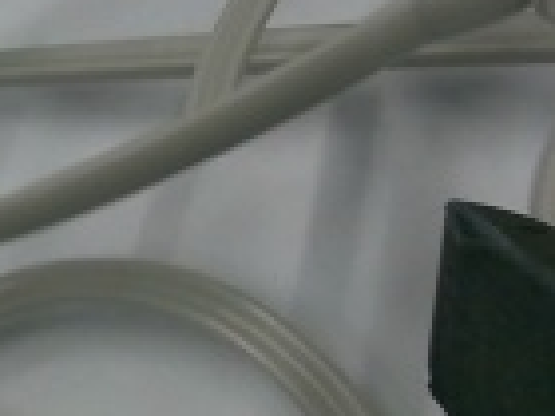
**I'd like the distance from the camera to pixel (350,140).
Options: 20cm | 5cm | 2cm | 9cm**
20cm

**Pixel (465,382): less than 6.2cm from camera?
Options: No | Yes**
No

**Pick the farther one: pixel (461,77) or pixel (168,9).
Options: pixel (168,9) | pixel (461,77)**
pixel (168,9)

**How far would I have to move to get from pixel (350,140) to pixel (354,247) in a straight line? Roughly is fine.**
3cm

